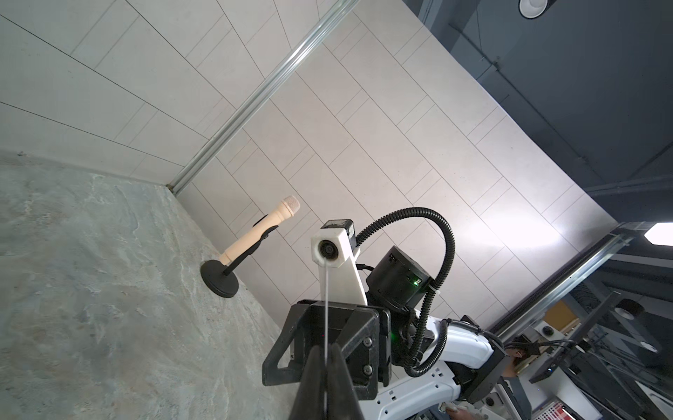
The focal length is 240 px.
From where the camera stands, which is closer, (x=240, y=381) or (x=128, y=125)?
(x=240, y=381)

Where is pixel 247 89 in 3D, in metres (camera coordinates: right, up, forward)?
(-0.246, 0.402, 0.752)

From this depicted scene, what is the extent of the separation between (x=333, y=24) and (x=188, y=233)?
0.778 m

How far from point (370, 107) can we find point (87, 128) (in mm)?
725

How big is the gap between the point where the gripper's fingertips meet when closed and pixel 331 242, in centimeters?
13.3

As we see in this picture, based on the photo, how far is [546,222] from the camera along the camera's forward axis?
0.704m

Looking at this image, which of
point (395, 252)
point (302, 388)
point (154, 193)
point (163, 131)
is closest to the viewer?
point (302, 388)

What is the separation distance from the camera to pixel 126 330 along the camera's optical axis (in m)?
0.371

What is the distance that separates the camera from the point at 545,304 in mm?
663

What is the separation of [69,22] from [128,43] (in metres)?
0.083

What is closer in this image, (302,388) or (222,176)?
(302,388)

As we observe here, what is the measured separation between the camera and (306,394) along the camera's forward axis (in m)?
0.068

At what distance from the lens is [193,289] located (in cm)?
55.0

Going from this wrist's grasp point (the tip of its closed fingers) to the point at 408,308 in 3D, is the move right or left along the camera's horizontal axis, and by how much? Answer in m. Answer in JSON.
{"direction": "right", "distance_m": 0.106}

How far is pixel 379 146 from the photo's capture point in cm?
76.4

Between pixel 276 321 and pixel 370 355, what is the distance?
2.127 ft

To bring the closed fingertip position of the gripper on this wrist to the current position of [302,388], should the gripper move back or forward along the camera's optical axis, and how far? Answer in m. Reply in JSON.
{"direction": "back", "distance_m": 0.024}

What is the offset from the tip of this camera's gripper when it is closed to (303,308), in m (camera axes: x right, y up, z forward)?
(-0.019, -0.027, 0.136)

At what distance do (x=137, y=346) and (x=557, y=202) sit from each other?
107.2 centimetres

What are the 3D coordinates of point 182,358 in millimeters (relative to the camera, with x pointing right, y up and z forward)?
(-248, -221, 412)

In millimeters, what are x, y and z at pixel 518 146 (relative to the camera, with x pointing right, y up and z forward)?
(596, 220, 717)

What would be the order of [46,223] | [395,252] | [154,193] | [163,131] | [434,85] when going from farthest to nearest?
[434,85], [154,193], [163,131], [46,223], [395,252]

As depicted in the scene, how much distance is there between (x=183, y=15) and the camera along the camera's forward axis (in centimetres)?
47.7

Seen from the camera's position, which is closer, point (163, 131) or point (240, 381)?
point (240, 381)

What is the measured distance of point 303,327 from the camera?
22.5cm

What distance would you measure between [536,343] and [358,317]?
724mm

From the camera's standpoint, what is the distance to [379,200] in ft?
2.503
